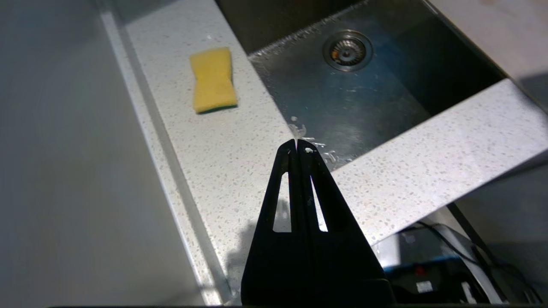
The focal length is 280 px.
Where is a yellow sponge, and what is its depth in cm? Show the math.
Location: (212, 80)
Edge pixels: (194, 82), (231, 77)
Apparent span = sqrt((231 - 194)^2 + (82 - 77)^2) = 37 px
Actual span ≈ 5.4 cm
Distance = focal length * actual span / apparent span = 280 * 5.4 / 37 = 40.9 cm
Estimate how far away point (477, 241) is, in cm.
98.5
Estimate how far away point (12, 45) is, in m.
0.321
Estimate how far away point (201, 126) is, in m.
0.392
